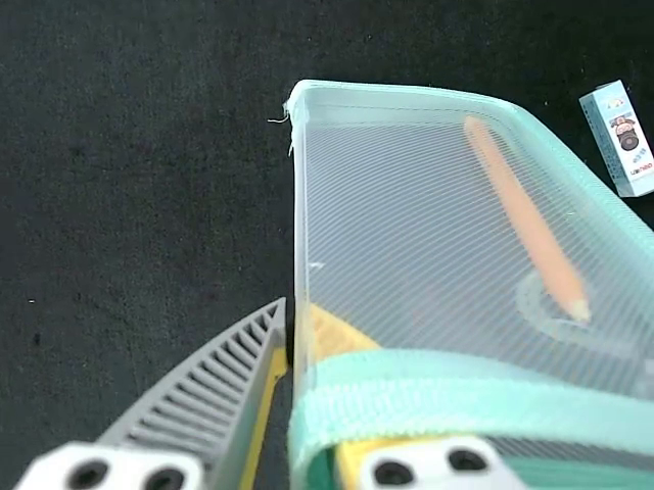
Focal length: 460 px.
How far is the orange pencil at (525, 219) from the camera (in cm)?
22.3
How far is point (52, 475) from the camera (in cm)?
6.9
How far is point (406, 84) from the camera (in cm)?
26.6
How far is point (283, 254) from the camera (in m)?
0.28
